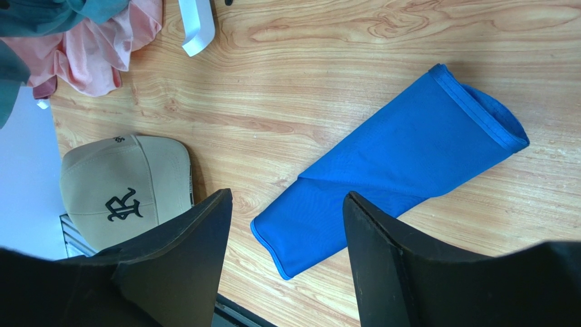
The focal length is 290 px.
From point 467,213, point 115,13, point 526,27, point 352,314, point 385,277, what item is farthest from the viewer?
point 115,13

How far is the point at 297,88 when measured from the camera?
292 millimetres

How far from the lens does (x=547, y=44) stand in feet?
0.61

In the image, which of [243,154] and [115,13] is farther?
[115,13]

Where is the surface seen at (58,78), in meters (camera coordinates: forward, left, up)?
(0.577, 0.455, 0.167)

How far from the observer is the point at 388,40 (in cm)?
23.7

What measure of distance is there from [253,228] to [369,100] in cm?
18.6

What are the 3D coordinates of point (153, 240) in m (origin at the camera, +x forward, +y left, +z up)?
(0.084, 0.038, -0.023)

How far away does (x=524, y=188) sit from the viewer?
210 millimetres

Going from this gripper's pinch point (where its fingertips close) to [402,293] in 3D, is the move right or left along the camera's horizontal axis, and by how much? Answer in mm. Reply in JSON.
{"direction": "right", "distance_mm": 29}

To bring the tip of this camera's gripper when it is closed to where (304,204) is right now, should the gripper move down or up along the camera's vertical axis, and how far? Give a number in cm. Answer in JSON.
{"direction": "down", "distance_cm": 2.5}

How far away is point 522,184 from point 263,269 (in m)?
0.29

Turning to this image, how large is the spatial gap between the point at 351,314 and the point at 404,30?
285mm

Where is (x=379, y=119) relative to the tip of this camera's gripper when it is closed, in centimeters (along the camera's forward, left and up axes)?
(8.6, -7.5, 5.2)

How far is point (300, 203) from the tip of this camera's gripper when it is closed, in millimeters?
151

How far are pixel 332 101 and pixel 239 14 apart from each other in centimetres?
14.1

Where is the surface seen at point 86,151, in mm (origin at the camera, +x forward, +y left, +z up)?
(419, 289, 15)

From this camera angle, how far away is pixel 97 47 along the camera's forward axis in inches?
17.15

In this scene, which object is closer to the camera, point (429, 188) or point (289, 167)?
point (429, 188)

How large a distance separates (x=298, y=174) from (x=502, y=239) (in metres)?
0.18

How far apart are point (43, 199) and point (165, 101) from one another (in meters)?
0.52

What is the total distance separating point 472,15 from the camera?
0.20 meters

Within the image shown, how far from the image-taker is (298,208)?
0.30 m

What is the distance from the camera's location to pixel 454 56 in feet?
0.71

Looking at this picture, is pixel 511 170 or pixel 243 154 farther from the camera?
pixel 243 154

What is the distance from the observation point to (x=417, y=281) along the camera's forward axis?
62 mm

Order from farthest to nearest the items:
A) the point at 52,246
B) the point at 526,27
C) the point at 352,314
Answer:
1. the point at 52,246
2. the point at 352,314
3. the point at 526,27
